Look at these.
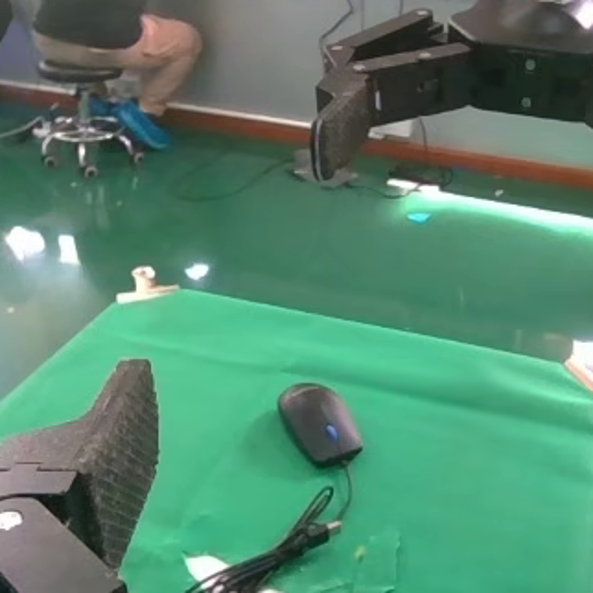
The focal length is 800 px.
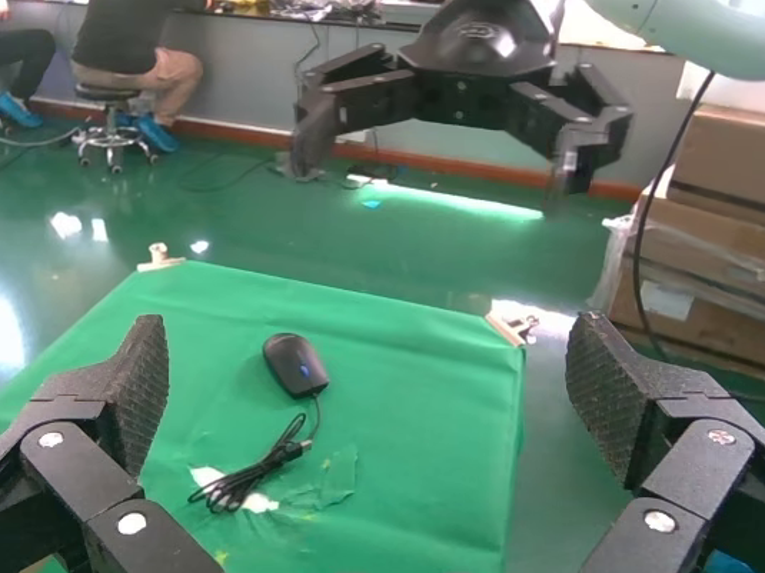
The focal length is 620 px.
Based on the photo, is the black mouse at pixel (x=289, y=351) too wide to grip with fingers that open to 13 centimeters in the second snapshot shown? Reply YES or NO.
NO.
